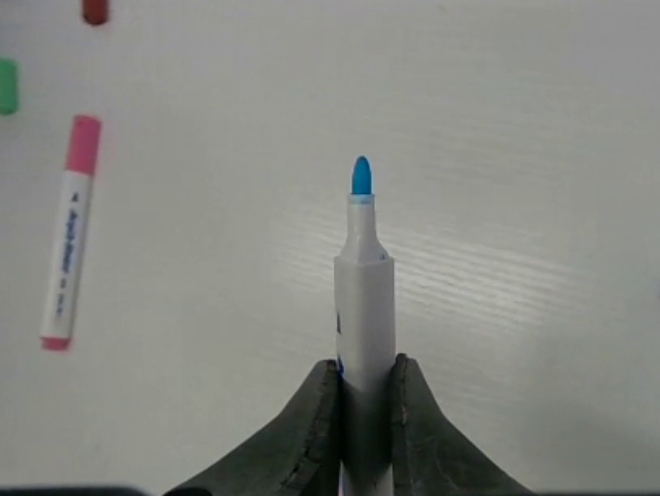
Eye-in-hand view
Estimate the real-world distance between the spot at (378, 57) and the spot at (422, 393). (Unit: m) Digits only. -> 0.20
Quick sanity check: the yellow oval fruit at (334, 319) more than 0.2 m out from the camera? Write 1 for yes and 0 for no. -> Can't see any yellow oval fruit
Check whether the camera can see a blue pen. Write 1 for yes and 0 for no. -> 1
